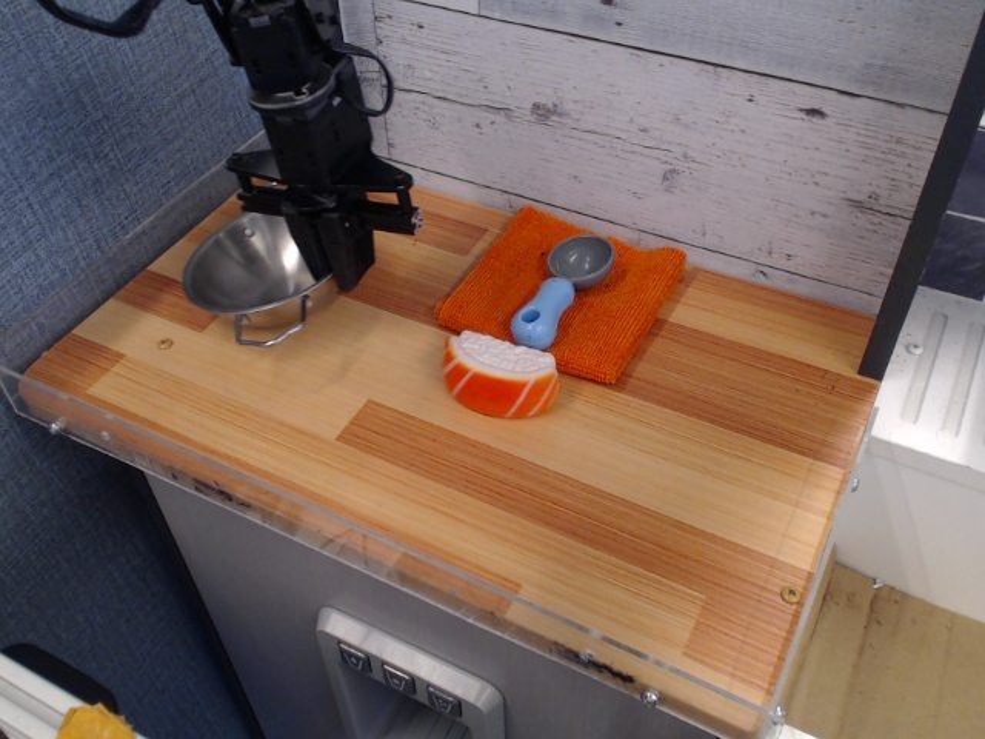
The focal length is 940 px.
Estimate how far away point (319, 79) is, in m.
0.417
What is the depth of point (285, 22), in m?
0.389
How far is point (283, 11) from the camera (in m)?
0.398
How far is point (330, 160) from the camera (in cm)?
43.6
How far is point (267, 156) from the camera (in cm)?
47.0
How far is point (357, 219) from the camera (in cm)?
45.7
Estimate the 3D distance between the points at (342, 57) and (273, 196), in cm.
8.0
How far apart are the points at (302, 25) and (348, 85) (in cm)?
4.6
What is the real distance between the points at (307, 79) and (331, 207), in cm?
7.2
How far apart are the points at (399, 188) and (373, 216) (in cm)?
2.6
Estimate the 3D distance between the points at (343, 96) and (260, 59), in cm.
4.7
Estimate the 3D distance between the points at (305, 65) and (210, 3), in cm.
4.4
